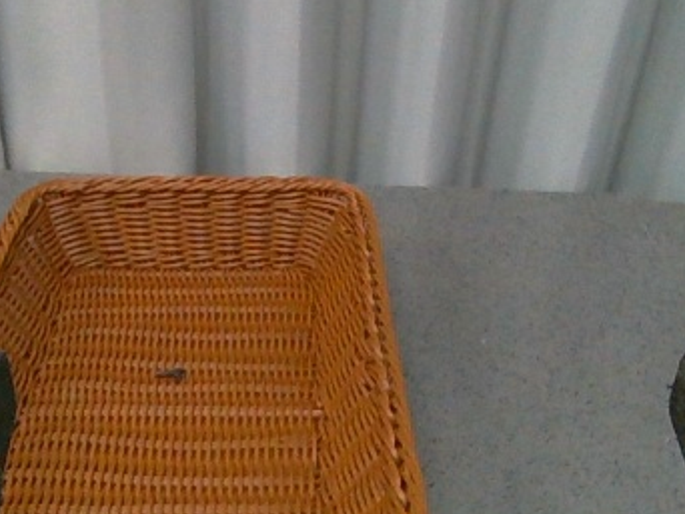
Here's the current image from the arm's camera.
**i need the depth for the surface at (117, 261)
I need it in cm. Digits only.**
55.9

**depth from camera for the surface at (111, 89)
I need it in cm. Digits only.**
63.1

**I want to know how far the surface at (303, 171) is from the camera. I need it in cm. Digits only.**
70.4

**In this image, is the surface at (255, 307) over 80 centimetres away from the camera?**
nope

